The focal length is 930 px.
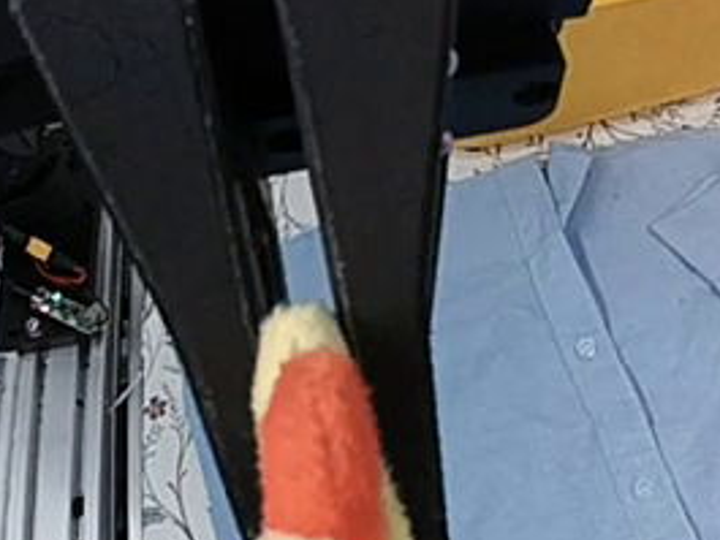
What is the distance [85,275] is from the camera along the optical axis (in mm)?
588

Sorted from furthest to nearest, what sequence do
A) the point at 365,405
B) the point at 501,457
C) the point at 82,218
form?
the point at 82,218 → the point at 501,457 → the point at 365,405

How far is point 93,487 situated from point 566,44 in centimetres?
38.1

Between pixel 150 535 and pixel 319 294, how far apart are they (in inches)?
6.95

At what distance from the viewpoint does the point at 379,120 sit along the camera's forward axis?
0.093 m

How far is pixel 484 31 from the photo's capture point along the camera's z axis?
5.42 inches

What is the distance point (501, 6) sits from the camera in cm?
13.3

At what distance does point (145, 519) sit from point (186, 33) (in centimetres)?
44.1

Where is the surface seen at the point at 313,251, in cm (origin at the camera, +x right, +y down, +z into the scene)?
(-2.9, -1.2, 58.7)

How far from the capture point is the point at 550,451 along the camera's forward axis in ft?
1.561

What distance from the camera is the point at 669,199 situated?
566 mm

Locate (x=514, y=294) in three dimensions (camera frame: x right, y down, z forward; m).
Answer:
(0.091, 0.014, 0.541)

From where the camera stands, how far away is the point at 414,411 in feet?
0.305

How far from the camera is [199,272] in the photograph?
0.092m

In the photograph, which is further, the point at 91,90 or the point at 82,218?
the point at 82,218

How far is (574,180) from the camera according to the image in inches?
22.32

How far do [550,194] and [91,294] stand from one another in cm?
30.0

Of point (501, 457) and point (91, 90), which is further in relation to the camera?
point (501, 457)

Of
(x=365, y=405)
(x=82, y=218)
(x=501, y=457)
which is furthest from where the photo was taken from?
(x=82, y=218)

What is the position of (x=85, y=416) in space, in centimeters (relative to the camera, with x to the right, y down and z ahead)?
(-16.5, 8.8, 53.7)
